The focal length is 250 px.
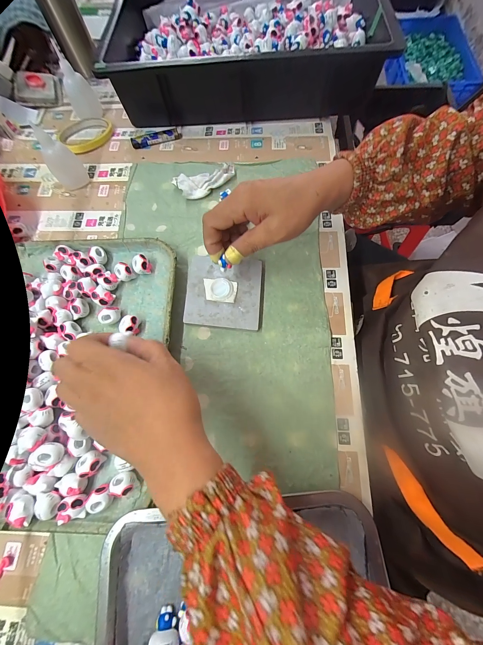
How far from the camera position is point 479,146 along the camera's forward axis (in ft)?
0.810

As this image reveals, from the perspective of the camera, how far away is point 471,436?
0.182 meters

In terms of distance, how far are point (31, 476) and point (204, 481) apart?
0.226 meters

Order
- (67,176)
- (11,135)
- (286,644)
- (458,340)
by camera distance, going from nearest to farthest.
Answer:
(286,644) → (458,340) → (67,176) → (11,135)

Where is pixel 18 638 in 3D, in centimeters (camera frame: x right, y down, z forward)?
(-21.2, 30.0, 23.5)

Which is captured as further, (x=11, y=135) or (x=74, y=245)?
(x=11, y=135)

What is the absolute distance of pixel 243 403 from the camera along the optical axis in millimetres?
295

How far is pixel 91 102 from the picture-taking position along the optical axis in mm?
437

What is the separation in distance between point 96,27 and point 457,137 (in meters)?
0.811

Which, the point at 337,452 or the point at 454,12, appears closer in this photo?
the point at 337,452

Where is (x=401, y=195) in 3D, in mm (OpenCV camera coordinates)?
(162, -129, 251)

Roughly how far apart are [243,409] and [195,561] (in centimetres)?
15.5

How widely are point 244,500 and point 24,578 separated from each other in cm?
27.8

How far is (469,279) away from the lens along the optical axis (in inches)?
7.64

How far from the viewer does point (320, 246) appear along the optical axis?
354mm

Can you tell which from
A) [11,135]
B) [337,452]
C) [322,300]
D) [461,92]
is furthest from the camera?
[461,92]

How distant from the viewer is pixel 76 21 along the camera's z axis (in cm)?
45.8

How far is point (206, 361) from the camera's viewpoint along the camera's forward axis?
0.310 m

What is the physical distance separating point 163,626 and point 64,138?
67.3 centimetres

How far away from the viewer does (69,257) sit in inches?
13.27

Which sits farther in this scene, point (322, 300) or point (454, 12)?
point (454, 12)

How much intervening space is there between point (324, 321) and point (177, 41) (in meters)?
0.539

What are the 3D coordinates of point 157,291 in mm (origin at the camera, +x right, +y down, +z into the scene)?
(-113, -42, 335)
